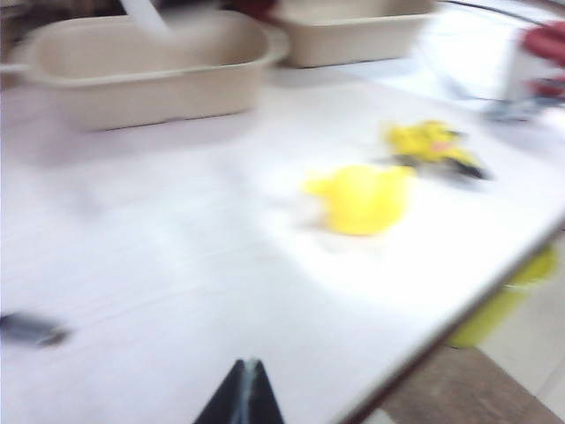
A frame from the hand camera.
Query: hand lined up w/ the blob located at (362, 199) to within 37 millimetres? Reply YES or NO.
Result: NO
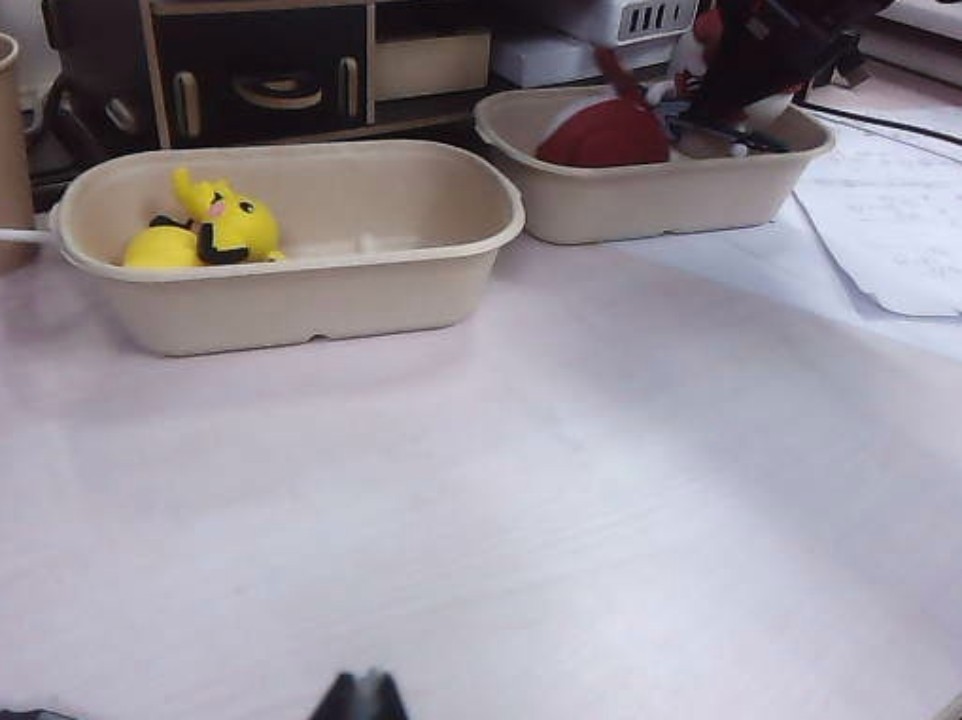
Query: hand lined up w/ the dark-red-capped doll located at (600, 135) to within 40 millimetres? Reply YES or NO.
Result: NO
